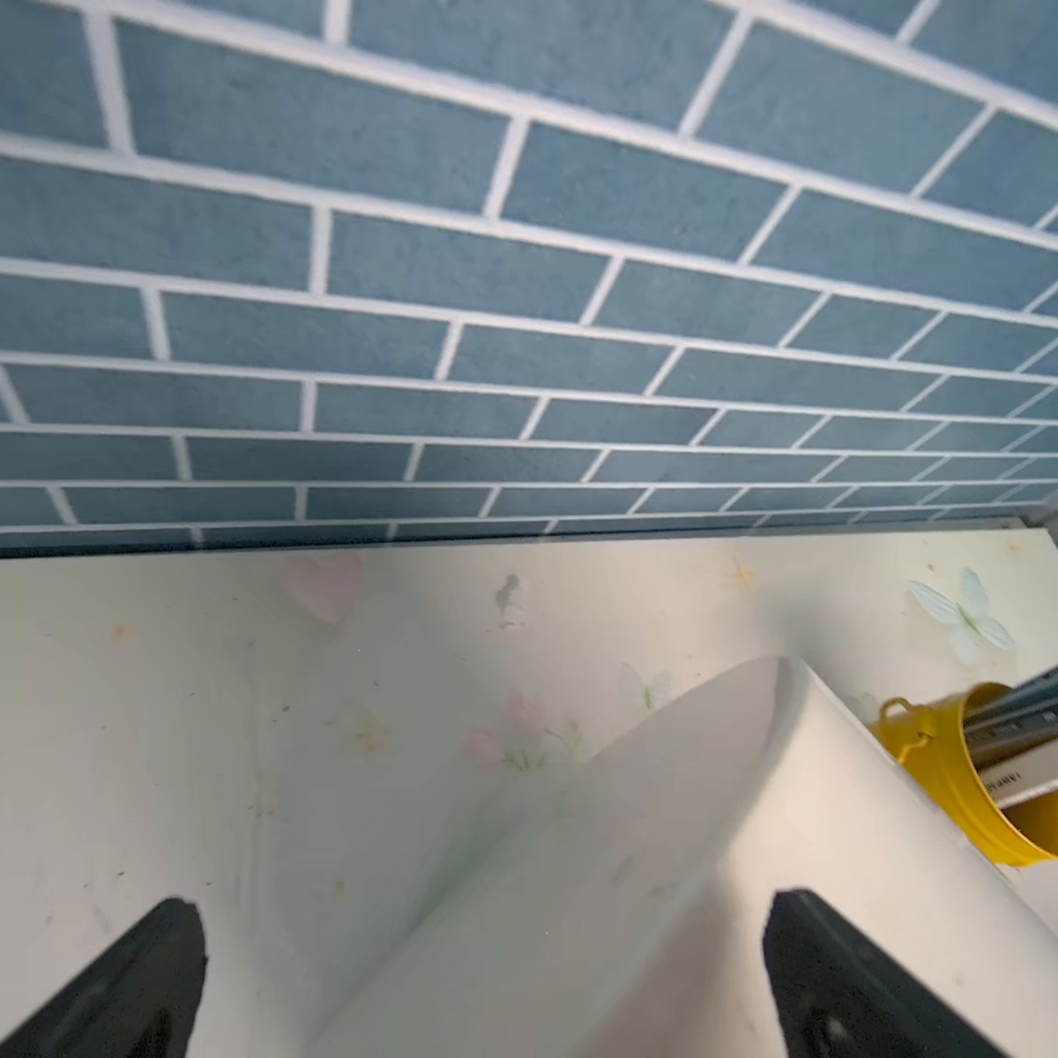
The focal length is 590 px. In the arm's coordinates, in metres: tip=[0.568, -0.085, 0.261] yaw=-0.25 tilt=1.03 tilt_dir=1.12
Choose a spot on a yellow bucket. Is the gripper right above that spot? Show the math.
Yellow bucket: at (1048, 828)
Where the gripper would land: (333, 926)
Gap right in the image: about 0.404 m
Gap up in the image: about 0.046 m
Image right, in the arm's axes = (cos(yaw), sin(yaw)) = (cos(-0.25), sin(-0.25)) = (0.969, -0.247)
Image up, in the arm's axes = (-sin(yaw), cos(yaw)) = (0.247, 0.969)
Move = gap right * image right + gap up * image up = 0.404 * (0.969, -0.247) + 0.046 * (0.247, 0.969) = (0.403, -0.055) m
Target = tip + move = (0.568, -0.085) + (0.403, -0.055) = (0.971, -0.140) m
Distance to move = sqrt(0.403^2 + (-0.055)^2) = 0.407 m
Lined up (within 0.02 m)? 0.407 >= 0.02, so no
